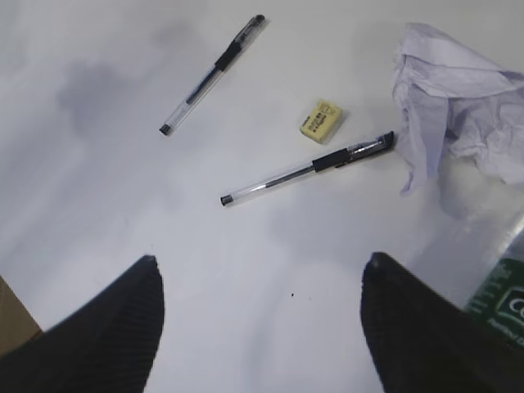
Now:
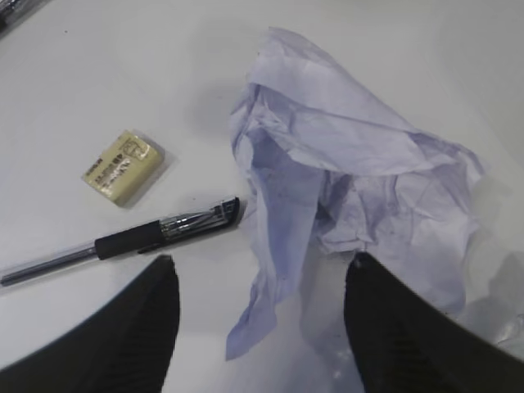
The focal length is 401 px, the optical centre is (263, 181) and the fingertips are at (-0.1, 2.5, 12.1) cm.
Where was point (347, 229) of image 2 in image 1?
[467, 140]
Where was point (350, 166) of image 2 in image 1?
[465, 93]
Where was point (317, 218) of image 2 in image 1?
[446, 135]
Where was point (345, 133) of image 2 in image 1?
[460, 77]
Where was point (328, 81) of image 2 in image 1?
[447, 48]
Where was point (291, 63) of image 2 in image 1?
[424, 41]
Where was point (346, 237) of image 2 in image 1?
[467, 145]
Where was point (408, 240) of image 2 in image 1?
[509, 142]
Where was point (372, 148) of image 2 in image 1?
[478, 83]
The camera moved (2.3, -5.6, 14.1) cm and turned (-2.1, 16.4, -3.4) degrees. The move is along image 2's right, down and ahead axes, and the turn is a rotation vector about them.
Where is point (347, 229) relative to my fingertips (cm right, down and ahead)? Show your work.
In image 1: (467, 140)
Lens distortion: small
With the camera's turn undone = (467, 140) rotated by (2.1, -16.4, 3.4) degrees = (341, 137)
Shift in y = 137 − 229 = -92 px
Pixels from centre = 137 − 181 = -44 px
Depth = (focal length × move down − pixels from centre × move ahead) ÷ shift = (401 × (-5.6) − (-44) × 14.1) ÷ (-92) = (-2245.6 − (-620.4)) ÷ (-92) = -1625.2 ÷ (-92) = 17.7 cm
Right of the camera = (x − centre x) × depth ÷ focal length = (347 − 263) × 17.7 ÷ 401 = 3.7 cm
Down from the camera = (y − centre y) × depth ÷ focal length = (229 − 181) × 17.7 ÷ 401 = 2.1 cm
From the fingertips = (right, down, depth) − fingertips = (3.7, 2.1, 17.7) − (-0.1, 2.5, 12.1) = (3.8, -0.4, 5.6) cm
If I closed now, would that point be between the fingertips? no
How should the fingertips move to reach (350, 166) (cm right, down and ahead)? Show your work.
In image 1: (465, 93)
Lens distortion: small
With the camera's turn undone = (465, 93) rotated by (2.1, -16.4, 3.4) degrees = (342, 94)
Shift in y = 94 − 166 = -72 px
Pixels from centre = 94 − 181 = -87 px
Depth = (focal length × move down − pixels from centre × move ahead) ÷ shift = (401 × (-5.6) − (-87) × 14.1) ÷ (-72) = (-2245.6 − (-1226.7)) ÷ (-72) = -1018.9 ÷ (-72) = 14.2 cm
Right of the camera = (x − centre x) × depth ÷ focal length = (350 − 263) × 14.2 ÷ 401 = 3.1 cm
Down from the camera = (y − centre y) × depth ÷ focal length = (166 − 181) × 14.2 ÷ 401 = -0.5 cm
From the fingertips = (right, down, depth) − fingertips = (3.1, -0.5, 14.2) − (-0.1, 2.5, 12.1) = (3.2, -3.0, 2.1) cm
If I closed now, would that point be between the fingertips? no
